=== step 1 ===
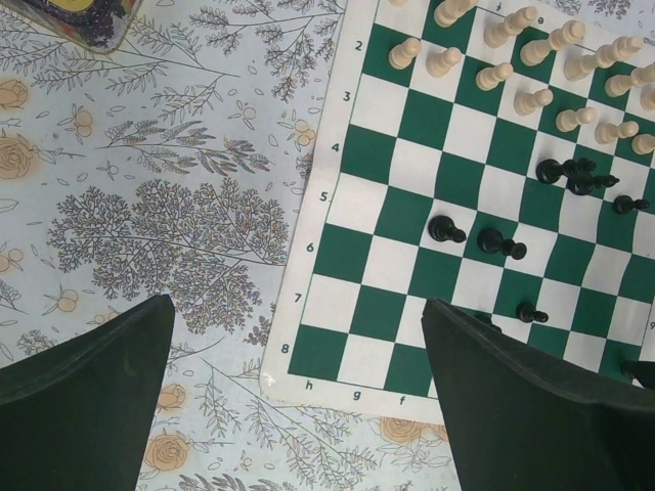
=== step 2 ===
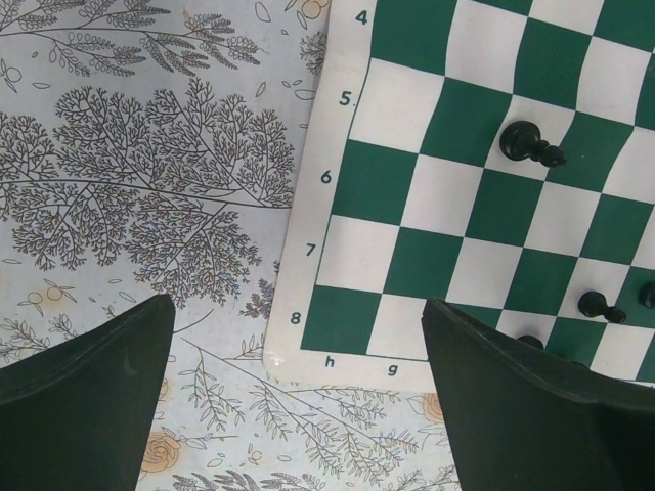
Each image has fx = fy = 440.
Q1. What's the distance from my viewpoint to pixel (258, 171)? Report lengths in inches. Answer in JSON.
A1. {"answer_in": 8.1}

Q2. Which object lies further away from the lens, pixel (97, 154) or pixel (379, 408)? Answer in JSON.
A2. {"answer": "pixel (379, 408)"}

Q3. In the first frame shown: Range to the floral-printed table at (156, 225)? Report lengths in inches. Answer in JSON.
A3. {"answer_in": 11.3}

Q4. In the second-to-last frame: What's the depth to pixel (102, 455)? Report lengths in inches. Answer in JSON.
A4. {"answer_in": 3.7}

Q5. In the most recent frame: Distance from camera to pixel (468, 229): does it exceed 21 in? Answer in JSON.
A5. {"answer": false}

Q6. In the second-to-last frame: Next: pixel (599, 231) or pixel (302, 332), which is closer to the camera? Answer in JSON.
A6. {"answer": "pixel (302, 332)"}

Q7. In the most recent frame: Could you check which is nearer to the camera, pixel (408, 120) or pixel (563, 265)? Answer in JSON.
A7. {"answer": "pixel (408, 120)"}

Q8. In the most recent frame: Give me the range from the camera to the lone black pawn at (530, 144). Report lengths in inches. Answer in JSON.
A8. {"answer_in": 8.5}

